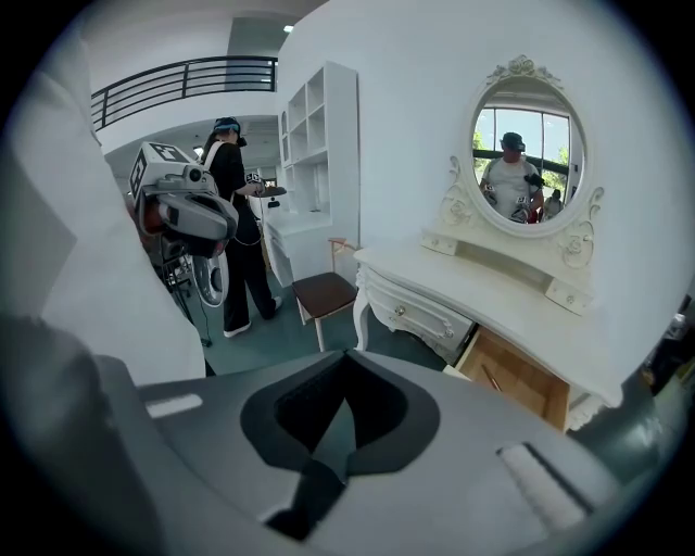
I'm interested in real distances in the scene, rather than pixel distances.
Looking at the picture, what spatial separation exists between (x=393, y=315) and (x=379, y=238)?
71.9 cm

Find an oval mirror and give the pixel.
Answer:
(529, 159)

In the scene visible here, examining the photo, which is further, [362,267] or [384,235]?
[384,235]

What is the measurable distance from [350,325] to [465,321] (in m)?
1.01

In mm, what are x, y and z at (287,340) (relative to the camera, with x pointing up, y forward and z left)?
(-511, 1159, 470)

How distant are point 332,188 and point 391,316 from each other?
0.90 m

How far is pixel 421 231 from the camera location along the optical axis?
69.7 centimetres

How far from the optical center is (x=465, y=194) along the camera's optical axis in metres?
0.58

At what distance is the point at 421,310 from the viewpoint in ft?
1.52

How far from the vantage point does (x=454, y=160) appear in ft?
1.81

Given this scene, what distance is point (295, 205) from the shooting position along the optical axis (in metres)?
1.59

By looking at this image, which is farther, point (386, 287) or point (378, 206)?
point (378, 206)

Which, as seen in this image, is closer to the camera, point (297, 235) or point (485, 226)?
point (485, 226)

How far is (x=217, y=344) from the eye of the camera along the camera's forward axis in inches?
42.28

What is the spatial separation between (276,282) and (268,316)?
59.6 centimetres

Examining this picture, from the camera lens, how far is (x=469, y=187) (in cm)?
55.1

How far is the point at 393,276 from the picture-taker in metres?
0.53

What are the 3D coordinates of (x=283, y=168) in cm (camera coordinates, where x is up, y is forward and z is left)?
(119.0, 160.1, 73.3)
